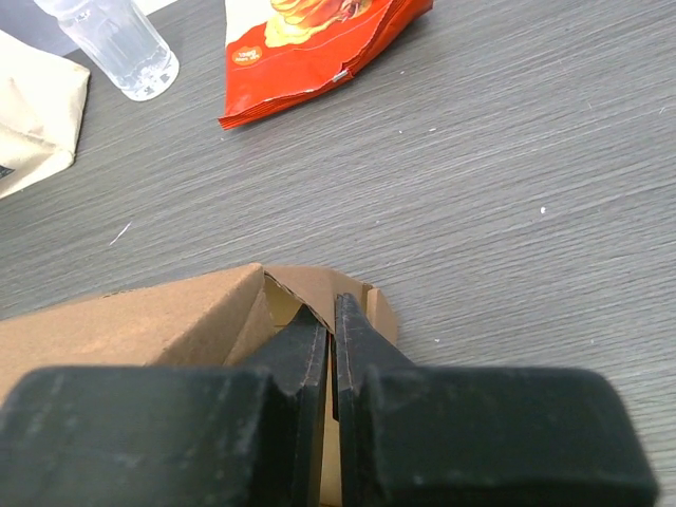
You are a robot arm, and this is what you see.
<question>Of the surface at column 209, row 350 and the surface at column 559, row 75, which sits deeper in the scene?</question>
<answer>The surface at column 559, row 75.</answer>
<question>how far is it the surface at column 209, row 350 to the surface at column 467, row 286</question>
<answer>16.5 cm.</answer>
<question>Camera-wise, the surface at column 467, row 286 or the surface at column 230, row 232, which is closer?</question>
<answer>The surface at column 467, row 286.</answer>
